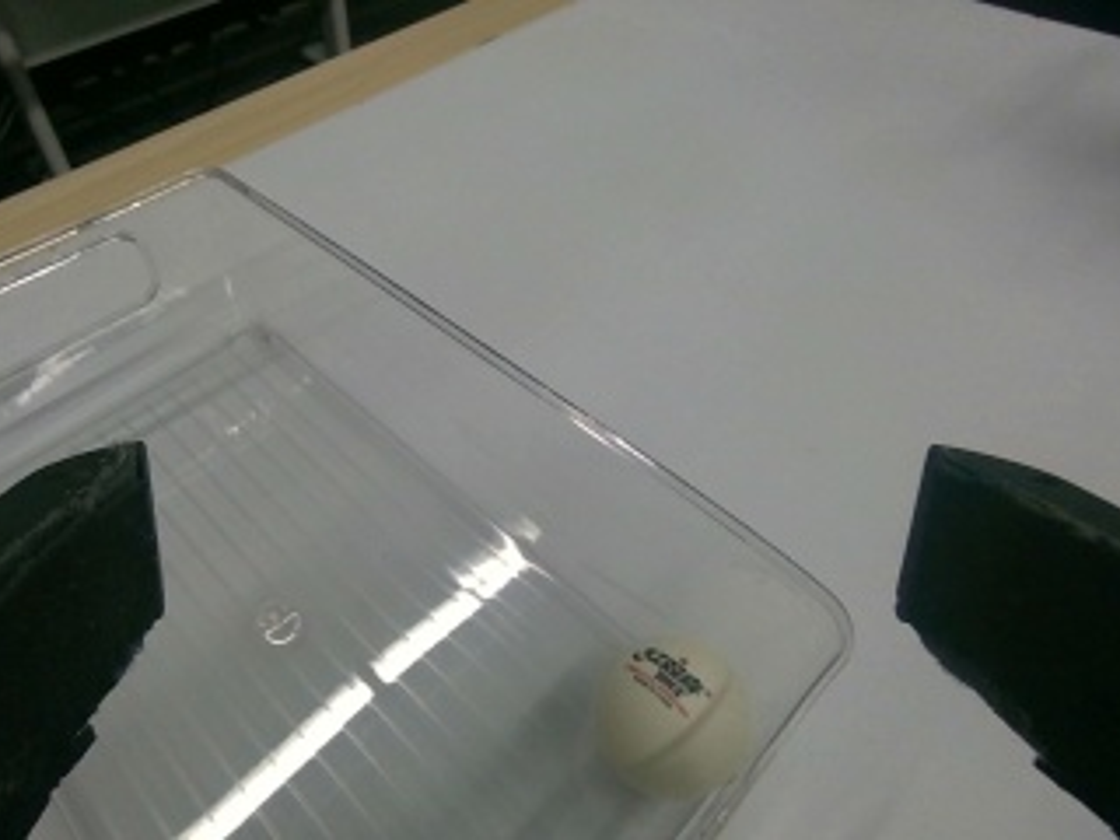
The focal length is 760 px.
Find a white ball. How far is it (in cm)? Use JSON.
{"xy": [670, 694], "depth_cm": 18.6}
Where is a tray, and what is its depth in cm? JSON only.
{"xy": [432, 547], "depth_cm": 26.7}
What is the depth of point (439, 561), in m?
0.26
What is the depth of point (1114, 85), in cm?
46.3
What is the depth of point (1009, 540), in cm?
7.5
